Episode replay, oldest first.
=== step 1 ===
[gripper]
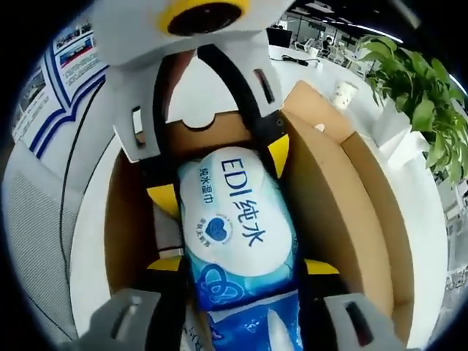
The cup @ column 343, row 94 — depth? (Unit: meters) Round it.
Measured from the camera, the cup @ column 343, row 94 is 0.28 meters away.
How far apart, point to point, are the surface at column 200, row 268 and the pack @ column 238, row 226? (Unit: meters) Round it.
Taking depth into account, the surface at column 200, row 268 and the pack @ column 238, row 226 are 0.04 meters apart.
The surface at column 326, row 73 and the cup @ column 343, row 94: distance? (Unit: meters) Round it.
In the real scene, the surface at column 326, row 73 and the cup @ column 343, row 94 are separated by 0.42 meters, point to point.
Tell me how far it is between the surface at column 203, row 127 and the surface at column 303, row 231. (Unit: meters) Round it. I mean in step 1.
The actual distance between the surface at column 203, row 127 and the surface at column 303, row 231 is close to 0.13 meters.
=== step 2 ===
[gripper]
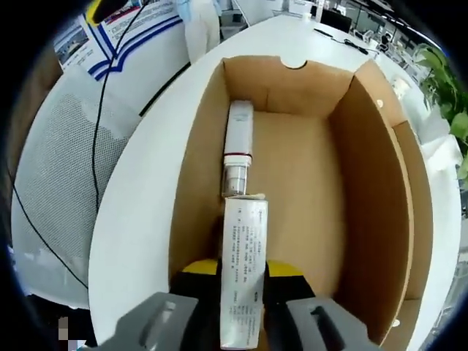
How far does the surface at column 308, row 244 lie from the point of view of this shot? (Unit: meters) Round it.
The picture puts the surface at column 308, row 244 at a depth of 0.14 meters.
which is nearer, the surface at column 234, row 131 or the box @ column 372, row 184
Looking at the surface at column 234, row 131 and the box @ column 372, row 184, what sits nearer the lens is the box @ column 372, row 184.
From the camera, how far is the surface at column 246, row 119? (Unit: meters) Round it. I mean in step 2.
Relative to the camera, the surface at column 246, row 119 sits at a depth of 0.16 meters.
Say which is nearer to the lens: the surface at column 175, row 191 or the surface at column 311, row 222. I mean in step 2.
Between the surface at column 311, row 222 and the surface at column 175, row 191, the nearer to the camera turns out to be the surface at column 311, row 222.
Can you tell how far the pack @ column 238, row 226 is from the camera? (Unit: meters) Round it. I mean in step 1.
The pack @ column 238, row 226 has a depth from the camera of 0.10 meters.
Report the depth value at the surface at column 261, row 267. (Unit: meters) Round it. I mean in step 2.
The distance between the camera and the surface at column 261, row 267 comes out to 0.08 meters.
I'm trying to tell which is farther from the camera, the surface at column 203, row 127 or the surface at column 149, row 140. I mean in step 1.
Between the surface at column 203, row 127 and the surface at column 149, row 140, the one lying at greater depth is the surface at column 203, row 127.
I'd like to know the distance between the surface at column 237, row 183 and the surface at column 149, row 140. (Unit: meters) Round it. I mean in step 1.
The surface at column 149, row 140 lies at a distance from the surface at column 237, row 183 of about 0.07 meters.
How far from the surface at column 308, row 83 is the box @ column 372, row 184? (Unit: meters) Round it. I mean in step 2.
Measured in 3D, the distance from the box @ column 372, row 184 to the surface at column 308, row 83 is 0.13 meters.
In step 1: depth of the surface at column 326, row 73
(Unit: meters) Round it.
The picture puts the surface at column 326, row 73 at a depth of 0.51 meters.
